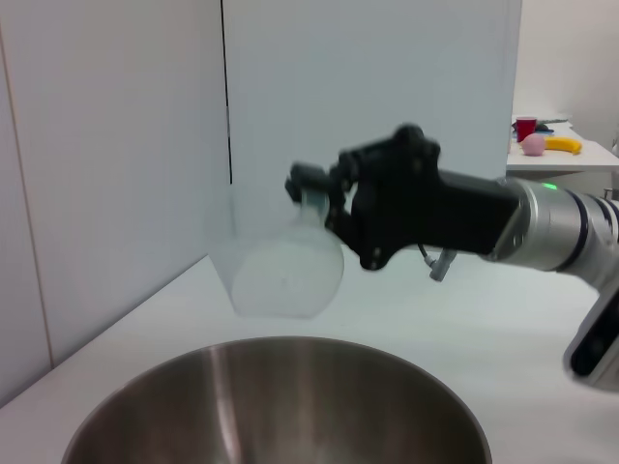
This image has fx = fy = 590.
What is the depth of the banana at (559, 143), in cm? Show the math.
True size ~ 10.2 cm
Endpoints: (545, 141), (581, 147)
Size in the image = sqrt((581 - 545)**2 + (147 - 141)**2) = 36 px
Depth = focal length * true size / size in the image = 590 * 10.2 / 36 = 167.2 cm
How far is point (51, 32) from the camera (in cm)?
52.1
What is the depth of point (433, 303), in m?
0.678
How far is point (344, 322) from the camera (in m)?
0.634
